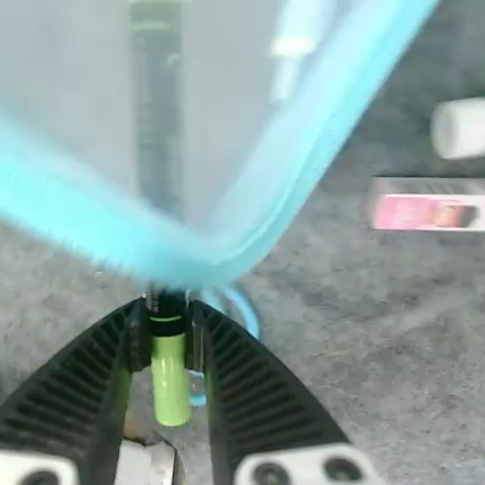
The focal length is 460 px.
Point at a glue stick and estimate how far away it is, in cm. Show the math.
Pixel: (475, 123)
Endpoints: (471, 98), (476, 156)
Size in the image = √((476 - 471)² + (156 - 98)²) = 58 px
True size ≈ 2.0 cm
Depth = focal length · true size / size in the image = 460 · 2.0 / 58 = 15.9 cm
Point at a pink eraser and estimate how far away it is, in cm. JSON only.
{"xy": [440, 207], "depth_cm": 17.4}
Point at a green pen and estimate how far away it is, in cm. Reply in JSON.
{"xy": [167, 379], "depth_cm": 13.4}
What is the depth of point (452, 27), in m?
0.15
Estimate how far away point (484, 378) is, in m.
0.23
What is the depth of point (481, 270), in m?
0.20
